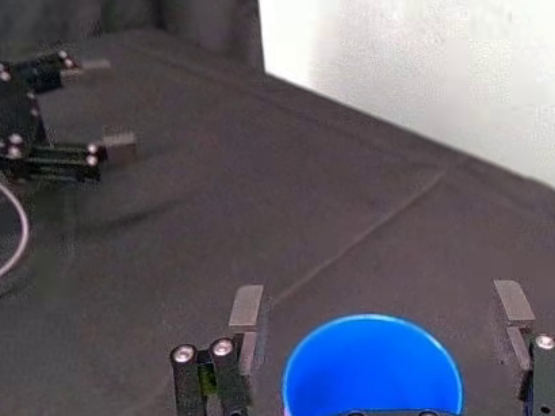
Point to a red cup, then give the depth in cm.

no red cup visible

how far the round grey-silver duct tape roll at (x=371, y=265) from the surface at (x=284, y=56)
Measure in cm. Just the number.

not found

